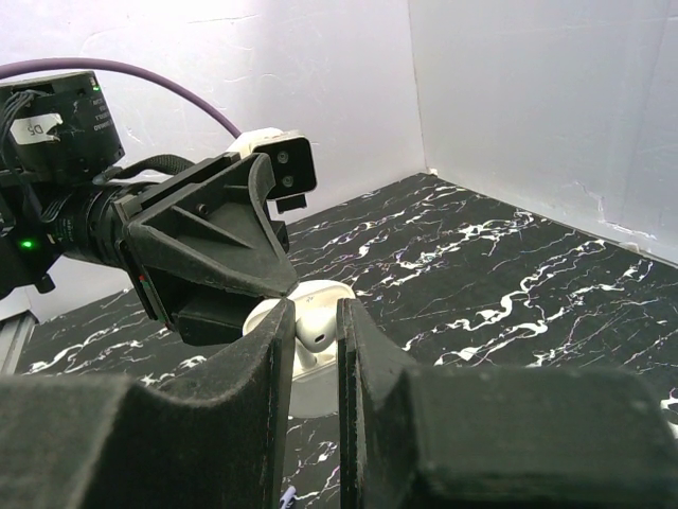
Give me the range from the camera to the point at (102, 211). Use a full sentence.
The range from the camera to the point at (102, 211) is 9.3 inches.

Give me the range from the camera to the point at (105, 273). Use a full sentence.
The range from the camera to the point at (105, 273) is 26.0 inches.

Give me the range from the camera to the point at (201, 278). Use a full sentence.
The range from the camera to the point at (201, 278) is 7.2 inches.

Give me the range from the camera to the point at (322, 188). Use a full sentence.
The range from the camera to the point at (322, 188) is 30.3 inches.

